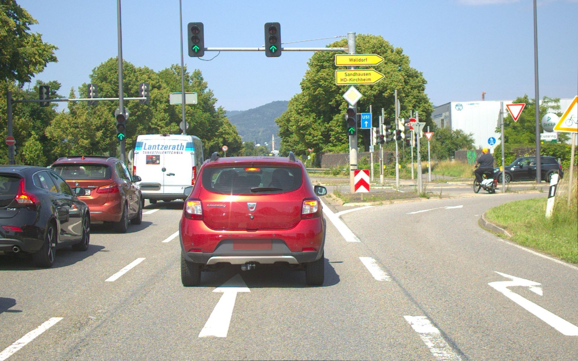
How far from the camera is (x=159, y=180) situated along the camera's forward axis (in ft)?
102

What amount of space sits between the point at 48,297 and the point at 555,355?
580 centimetres

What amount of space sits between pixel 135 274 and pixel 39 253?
1.52 meters

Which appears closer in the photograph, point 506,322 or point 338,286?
point 506,322

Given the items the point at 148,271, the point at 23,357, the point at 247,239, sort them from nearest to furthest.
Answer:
the point at 23,357
the point at 247,239
the point at 148,271

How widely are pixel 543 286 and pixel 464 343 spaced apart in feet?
13.4

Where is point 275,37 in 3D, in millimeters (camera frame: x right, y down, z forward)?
(-451, -5654, 41969)

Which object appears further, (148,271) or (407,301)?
(148,271)

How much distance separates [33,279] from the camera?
42.5ft

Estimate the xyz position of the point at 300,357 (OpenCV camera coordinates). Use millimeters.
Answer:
(102, 1388, 7953)

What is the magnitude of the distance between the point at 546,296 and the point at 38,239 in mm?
6628

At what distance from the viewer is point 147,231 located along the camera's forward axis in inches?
849

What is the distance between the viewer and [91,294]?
37.8 ft

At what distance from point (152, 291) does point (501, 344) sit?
16.0 feet

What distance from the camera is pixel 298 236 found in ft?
38.5

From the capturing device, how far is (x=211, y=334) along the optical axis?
8885 mm

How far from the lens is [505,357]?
801 centimetres

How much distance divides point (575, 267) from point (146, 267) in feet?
19.7

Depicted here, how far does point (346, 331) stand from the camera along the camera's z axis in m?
9.14

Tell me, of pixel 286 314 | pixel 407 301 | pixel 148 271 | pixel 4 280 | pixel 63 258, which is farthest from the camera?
pixel 63 258

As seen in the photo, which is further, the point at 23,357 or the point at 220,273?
the point at 220,273

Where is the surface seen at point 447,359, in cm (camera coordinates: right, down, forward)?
(122, 137, 782)

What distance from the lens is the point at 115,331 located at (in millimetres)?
9293
